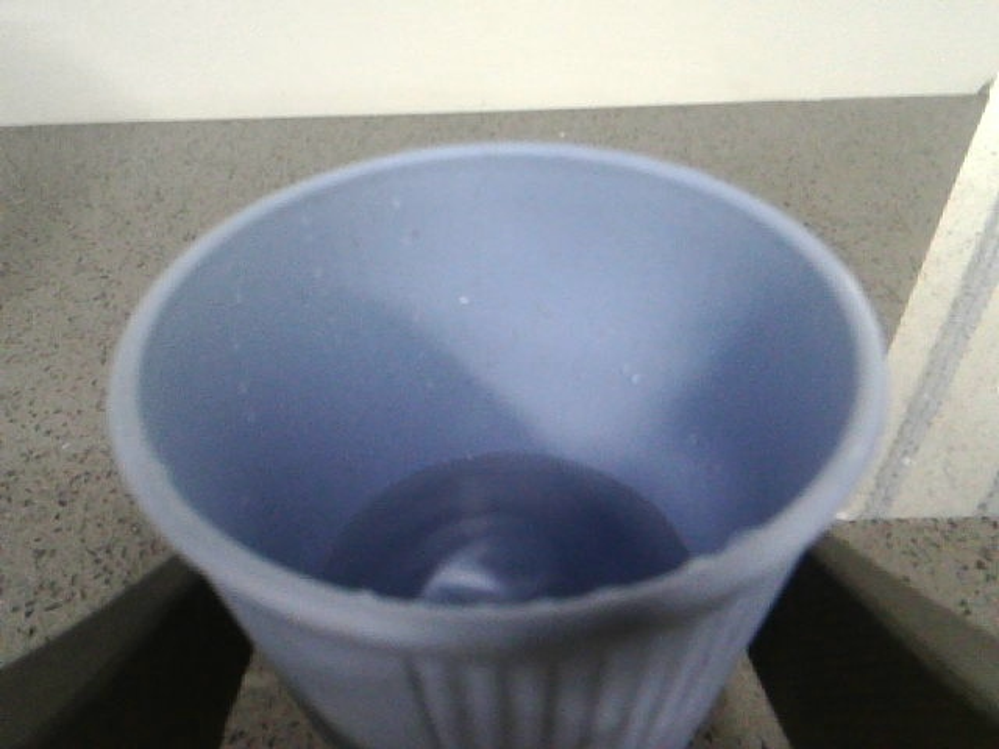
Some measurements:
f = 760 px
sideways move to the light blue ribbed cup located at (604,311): right 0.016 meters
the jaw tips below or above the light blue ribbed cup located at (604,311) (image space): below
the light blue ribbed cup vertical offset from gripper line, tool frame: up 0.035 meters
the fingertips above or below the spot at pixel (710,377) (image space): below
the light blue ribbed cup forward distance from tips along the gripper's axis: 0.018 meters
